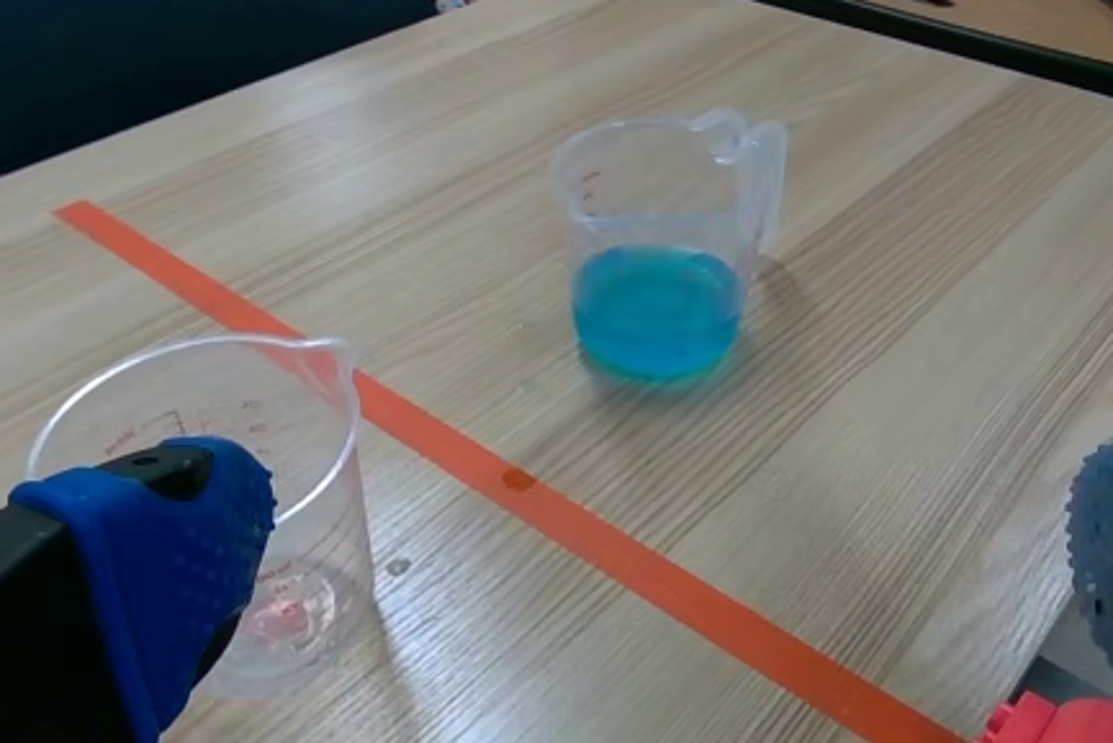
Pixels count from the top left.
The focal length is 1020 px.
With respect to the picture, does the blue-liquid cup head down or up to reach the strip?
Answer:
Down
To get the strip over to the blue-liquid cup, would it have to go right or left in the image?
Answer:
Left
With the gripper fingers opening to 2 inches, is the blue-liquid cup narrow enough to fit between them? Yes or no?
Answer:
No
